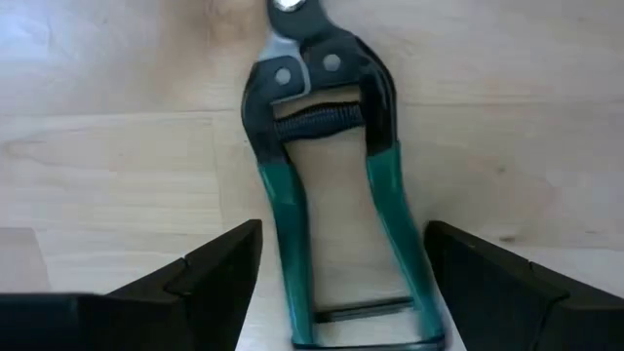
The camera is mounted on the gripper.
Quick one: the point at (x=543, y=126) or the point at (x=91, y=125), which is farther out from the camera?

The point at (x=91, y=125).

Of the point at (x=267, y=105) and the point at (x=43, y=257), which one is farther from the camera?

The point at (x=43, y=257).

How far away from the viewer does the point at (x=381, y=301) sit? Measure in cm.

12.2 centimeters.

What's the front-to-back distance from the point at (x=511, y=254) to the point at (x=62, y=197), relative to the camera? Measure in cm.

5.1 centimeters.

